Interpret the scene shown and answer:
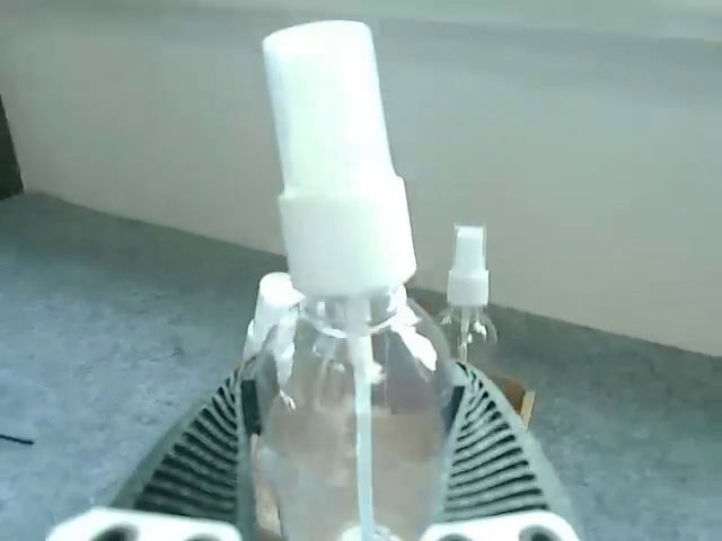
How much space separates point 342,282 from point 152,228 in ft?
1.901

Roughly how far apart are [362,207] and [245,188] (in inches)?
19.30

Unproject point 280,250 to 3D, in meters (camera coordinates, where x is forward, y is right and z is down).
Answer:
(0.565, -0.105, -0.023)

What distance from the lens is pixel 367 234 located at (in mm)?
89

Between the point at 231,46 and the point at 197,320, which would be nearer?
the point at 197,320

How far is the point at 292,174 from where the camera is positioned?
0.088 meters

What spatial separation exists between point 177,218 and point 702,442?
554 millimetres

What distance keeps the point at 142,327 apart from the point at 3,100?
0.429 m

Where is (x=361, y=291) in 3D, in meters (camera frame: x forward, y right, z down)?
(0.092, -0.002, 0.004)

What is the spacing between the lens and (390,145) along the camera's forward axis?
474 millimetres

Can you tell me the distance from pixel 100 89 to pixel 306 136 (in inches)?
23.44

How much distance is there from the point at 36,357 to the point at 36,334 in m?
0.035

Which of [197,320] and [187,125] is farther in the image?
[187,125]

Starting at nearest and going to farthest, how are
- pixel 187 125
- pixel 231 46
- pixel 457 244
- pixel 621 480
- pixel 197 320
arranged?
pixel 457 244 < pixel 621 480 < pixel 197 320 < pixel 231 46 < pixel 187 125

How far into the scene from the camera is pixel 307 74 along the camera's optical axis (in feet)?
0.270

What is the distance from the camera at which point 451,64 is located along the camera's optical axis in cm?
42.7

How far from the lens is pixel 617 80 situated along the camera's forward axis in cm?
38.9

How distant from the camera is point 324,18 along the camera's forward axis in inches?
17.47

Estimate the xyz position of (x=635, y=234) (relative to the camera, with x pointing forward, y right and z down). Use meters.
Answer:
(0.428, 0.219, -0.030)

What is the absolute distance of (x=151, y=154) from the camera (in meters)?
0.580

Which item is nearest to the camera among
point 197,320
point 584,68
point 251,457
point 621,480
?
point 251,457

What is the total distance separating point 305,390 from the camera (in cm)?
10.3

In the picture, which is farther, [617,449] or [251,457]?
[617,449]
